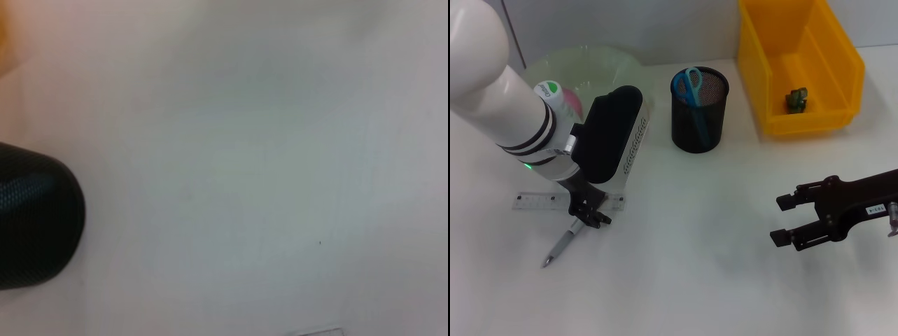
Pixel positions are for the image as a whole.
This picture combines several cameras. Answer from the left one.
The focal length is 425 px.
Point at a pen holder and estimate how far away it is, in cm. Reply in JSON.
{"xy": [34, 224], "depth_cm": 20.5}
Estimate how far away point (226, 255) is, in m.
0.216
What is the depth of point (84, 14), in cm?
26.5
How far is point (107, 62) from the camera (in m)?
0.254
